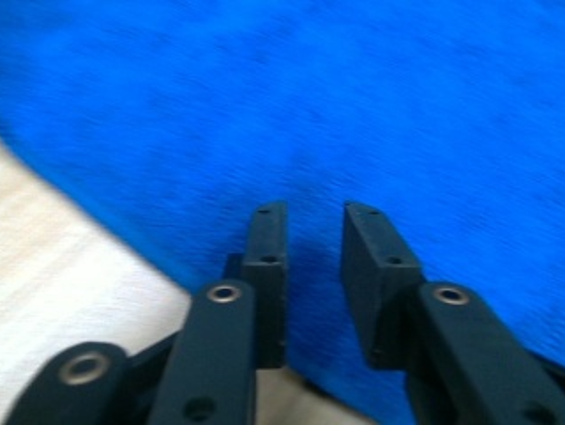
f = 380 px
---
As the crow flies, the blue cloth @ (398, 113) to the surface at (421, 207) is 1.8 inches.
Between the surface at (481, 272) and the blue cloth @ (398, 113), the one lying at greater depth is the blue cloth @ (398, 113).
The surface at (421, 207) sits 5.2 inches from the camera.
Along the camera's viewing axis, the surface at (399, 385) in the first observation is 3.8 inches out.
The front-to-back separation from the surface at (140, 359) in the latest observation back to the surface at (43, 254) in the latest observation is 2.0 inches.
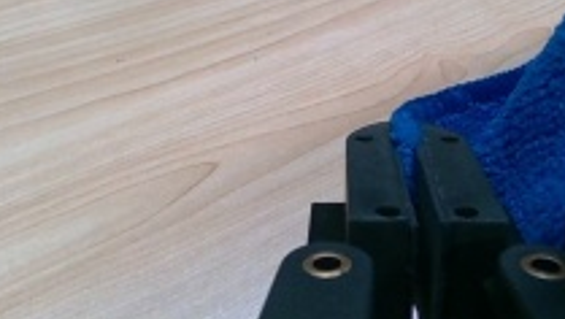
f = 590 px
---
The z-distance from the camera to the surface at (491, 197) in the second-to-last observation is 5.5 inches.
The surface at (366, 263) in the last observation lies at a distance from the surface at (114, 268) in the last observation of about 5.1 inches.
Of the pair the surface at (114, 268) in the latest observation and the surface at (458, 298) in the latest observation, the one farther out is the surface at (114, 268) in the latest observation.
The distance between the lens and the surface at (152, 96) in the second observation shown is 9.1 inches.
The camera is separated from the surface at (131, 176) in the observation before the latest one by 4.9 inches.
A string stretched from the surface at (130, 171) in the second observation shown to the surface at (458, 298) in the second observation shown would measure 5.9 inches.
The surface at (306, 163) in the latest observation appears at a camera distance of 8.2 inches.
